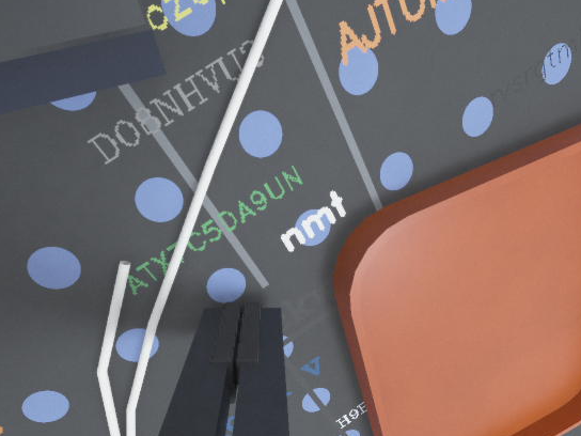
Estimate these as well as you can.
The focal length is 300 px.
can u tell if the tray seen at (484, 311) is left or right of gripper
Answer in JSON.
=> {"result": "right"}
What's the camera's distance to the tray seen at (484, 311) (millimeters)? Answer in JSON.
=> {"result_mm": 138}
Lateral shift needed to align the end effector with the surface at (564, 347) (millimeters)? Answer in JSON. Count left as positive.
=> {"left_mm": -173}
Still short of the surface at (560, 394) after the jaws advance 110 millimeters straight ahead? Answer in JSON.
=> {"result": false}
Shift needed to aim at the surface at (560, 394), excluding any forward motion (millimeters)? Answer in JSON. Count left and down as positive.
=> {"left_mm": -185, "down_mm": 88}
